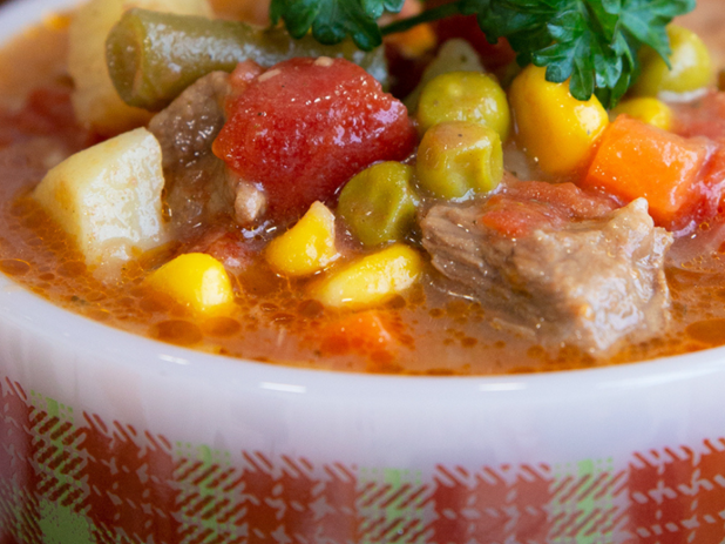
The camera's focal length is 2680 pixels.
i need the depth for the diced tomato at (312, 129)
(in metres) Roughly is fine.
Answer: 0.30
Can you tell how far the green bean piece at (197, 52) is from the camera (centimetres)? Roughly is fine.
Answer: 32
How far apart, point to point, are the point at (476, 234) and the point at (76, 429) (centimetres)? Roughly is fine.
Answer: 5
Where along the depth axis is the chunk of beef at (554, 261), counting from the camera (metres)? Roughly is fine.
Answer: 0.28
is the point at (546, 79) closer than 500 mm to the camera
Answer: Yes.
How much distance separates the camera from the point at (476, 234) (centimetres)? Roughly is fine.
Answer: 29
